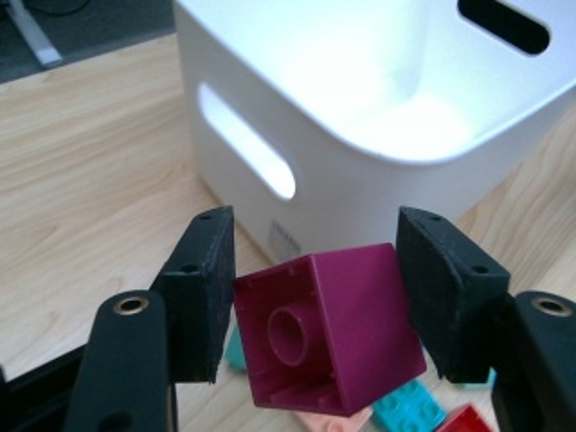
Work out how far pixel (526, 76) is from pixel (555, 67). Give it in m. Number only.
0.021
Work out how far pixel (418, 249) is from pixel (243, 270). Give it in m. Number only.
0.194
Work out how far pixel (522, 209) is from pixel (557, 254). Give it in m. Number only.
0.045
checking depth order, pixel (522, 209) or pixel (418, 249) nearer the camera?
pixel (418, 249)
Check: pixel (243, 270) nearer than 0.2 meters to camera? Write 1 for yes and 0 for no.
0
